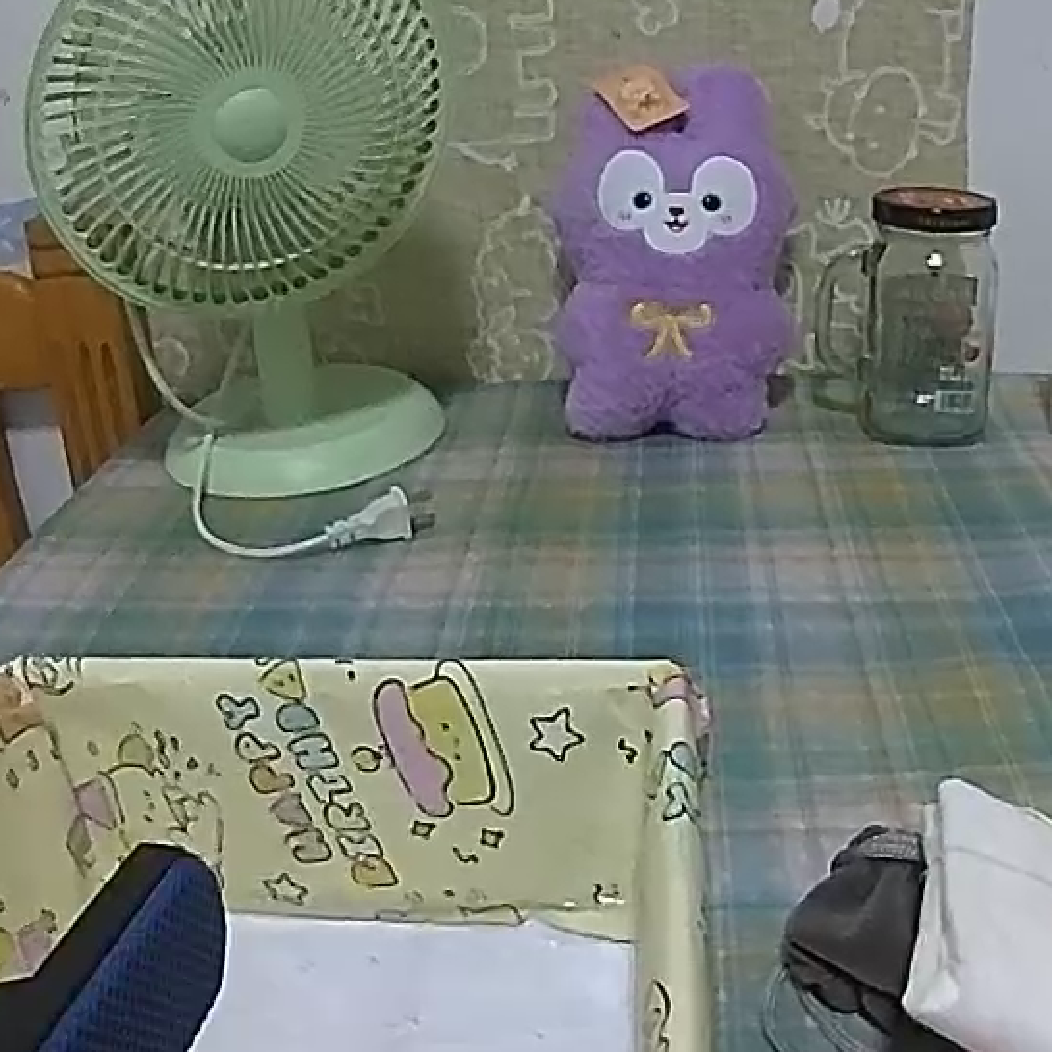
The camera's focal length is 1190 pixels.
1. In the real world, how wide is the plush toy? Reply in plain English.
About 5.2 inches, judging by the image.
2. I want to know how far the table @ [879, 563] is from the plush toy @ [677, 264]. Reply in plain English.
~8.5 inches
